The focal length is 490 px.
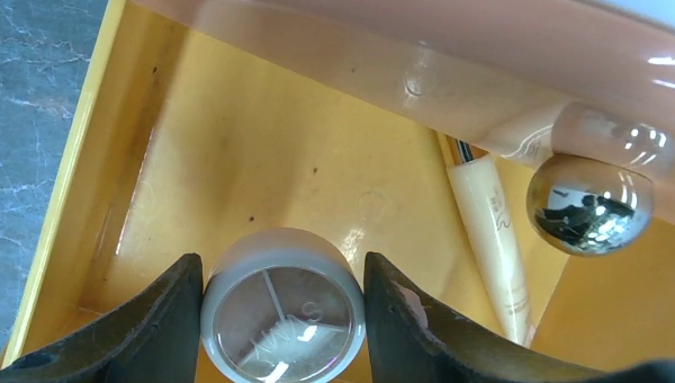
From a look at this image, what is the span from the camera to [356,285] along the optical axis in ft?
0.456

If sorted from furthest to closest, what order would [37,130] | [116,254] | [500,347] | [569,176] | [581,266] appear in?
[37,130], [581,266], [116,254], [569,176], [500,347]

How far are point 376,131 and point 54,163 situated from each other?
19.0 cm

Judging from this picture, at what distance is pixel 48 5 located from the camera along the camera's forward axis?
0.827 feet

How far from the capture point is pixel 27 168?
264 mm

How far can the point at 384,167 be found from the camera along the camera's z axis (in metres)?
0.210

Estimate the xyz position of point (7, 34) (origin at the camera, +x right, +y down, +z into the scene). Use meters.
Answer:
(-0.181, -0.086, 0.250)

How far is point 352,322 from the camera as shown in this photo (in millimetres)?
138

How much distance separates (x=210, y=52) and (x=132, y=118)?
3.9 cm

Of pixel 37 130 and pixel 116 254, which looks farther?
pixel 37 130

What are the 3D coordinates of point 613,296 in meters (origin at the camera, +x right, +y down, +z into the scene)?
(0.113, 0.044, 0.211)

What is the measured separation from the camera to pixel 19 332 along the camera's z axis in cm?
11.9

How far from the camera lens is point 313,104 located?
19.8 centimetres

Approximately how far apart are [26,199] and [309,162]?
0.183 m

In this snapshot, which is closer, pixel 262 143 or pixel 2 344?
pixel 262 143

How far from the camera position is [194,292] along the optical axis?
120 millimetres

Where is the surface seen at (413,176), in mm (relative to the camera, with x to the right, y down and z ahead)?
(32, -6, 214)

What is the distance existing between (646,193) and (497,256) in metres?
0.114

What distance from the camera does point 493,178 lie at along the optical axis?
20.3 centimetres

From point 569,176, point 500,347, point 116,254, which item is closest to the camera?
point 500,347

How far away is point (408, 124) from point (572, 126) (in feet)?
0.396

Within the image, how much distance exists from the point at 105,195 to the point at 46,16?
14.4 centimetres

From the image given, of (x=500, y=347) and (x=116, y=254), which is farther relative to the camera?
(x=116, y=254)
